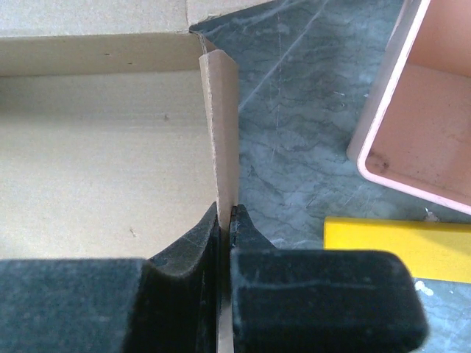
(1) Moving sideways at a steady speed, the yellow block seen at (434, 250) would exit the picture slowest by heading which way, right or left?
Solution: left
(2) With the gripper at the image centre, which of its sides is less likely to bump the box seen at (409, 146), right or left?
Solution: left
